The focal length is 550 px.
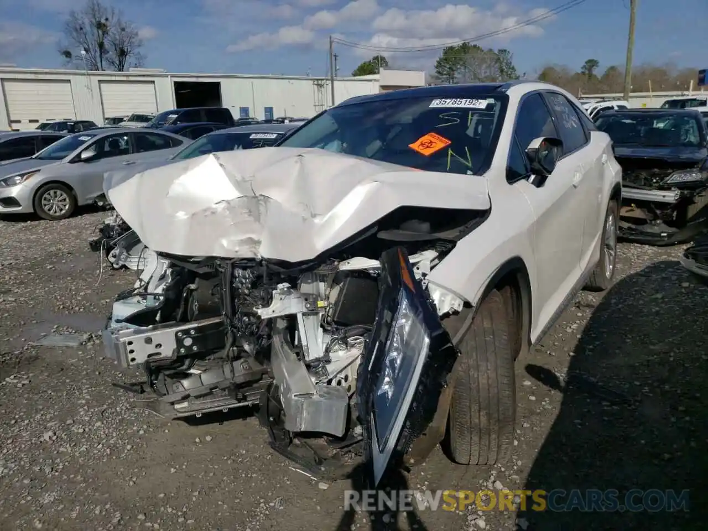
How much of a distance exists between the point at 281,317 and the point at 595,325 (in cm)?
311

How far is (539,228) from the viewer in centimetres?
315

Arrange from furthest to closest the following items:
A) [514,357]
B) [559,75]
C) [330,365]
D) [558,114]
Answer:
[559,75]
[558,114]
[514,357]
[330,365]

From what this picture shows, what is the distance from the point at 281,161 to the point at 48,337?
331 cm

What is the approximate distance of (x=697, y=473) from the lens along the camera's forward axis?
9.17 ft

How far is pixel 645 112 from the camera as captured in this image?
28.8ft

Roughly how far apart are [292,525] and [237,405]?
2.13 ft

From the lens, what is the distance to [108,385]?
3.92m

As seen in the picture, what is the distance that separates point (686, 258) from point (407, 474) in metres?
2.63

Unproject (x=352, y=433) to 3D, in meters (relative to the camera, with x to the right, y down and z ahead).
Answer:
(-0.01, 0.80, 2.61)

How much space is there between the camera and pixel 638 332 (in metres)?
4.48

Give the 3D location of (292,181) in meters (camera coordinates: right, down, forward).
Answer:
(-0.29, -0.41, 2.64)

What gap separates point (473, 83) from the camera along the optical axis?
13.1 ft

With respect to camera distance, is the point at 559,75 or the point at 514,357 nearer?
the point at 514,357

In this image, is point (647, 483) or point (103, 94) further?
point (103, 94)

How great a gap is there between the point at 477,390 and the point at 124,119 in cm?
3230

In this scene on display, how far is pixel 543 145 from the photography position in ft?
10.5

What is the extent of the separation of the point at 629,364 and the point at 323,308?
2.58 metres

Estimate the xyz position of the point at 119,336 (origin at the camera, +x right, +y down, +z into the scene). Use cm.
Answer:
(-115, 34, 268)

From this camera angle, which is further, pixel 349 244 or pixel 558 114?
pixel 558 114

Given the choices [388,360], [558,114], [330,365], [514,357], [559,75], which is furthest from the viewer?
[559,75]

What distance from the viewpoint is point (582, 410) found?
3.39 metres

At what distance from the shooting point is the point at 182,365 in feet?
9.70
